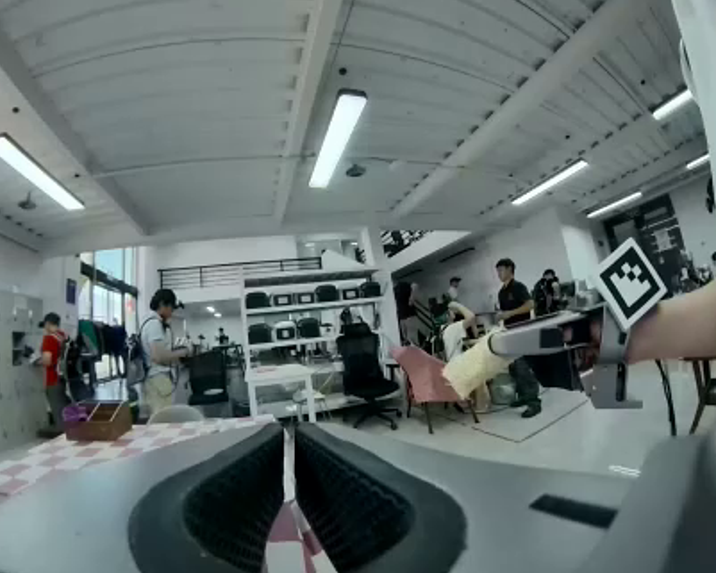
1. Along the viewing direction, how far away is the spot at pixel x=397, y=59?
5.6 feet
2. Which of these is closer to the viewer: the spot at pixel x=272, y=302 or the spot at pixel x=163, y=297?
the spot at pixel x=163, y=297
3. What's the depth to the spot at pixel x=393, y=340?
13.4 feet
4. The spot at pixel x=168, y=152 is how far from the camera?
6.5 feet
